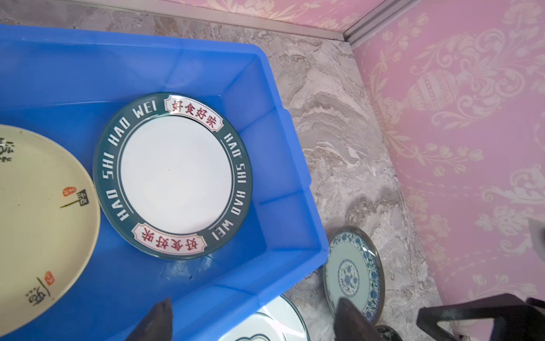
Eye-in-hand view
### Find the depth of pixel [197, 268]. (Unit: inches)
12 inches.

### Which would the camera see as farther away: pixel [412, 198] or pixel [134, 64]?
Pixel [412, 198].

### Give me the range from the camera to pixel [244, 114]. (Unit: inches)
14 inches.

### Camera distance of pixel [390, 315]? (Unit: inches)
20 inches.

